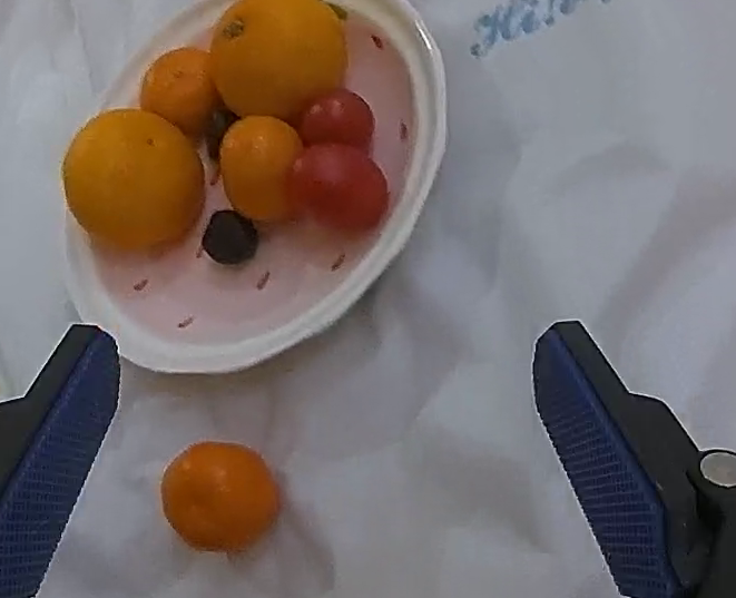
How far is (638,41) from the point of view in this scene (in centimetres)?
22.0

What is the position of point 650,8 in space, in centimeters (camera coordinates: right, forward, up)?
(10.6, 21.9, 10.1)

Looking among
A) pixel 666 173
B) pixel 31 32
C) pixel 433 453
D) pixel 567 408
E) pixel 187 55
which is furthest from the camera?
pixel 31 32

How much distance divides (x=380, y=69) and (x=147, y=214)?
11.7 cm

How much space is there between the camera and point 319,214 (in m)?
0.252

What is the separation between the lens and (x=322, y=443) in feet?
0.832

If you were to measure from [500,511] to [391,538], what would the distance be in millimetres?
41

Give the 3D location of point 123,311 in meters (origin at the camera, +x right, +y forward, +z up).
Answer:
(-0.106, 0.289, -0.008)

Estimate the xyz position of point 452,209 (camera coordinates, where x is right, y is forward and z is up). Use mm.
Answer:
(31, 250, 32)

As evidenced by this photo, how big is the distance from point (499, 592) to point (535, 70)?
184 millimetres

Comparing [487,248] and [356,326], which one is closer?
[487,248]

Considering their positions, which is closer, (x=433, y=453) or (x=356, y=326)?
(x=433, y=453)

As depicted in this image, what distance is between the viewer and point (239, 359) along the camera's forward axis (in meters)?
0.246

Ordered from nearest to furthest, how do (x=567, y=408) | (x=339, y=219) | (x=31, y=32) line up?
(x=567, y=408), (x=339, y=219), (x=31, y=32)

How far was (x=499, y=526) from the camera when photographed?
0.208 m

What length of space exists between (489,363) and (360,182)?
0.081m

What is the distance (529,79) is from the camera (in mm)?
244

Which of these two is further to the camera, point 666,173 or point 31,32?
point 31,32

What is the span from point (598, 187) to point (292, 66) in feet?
0.427

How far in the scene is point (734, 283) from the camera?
199 millimetres

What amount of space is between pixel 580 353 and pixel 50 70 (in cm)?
37.4

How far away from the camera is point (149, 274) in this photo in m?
0.305

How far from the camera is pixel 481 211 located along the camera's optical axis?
24.4 cm
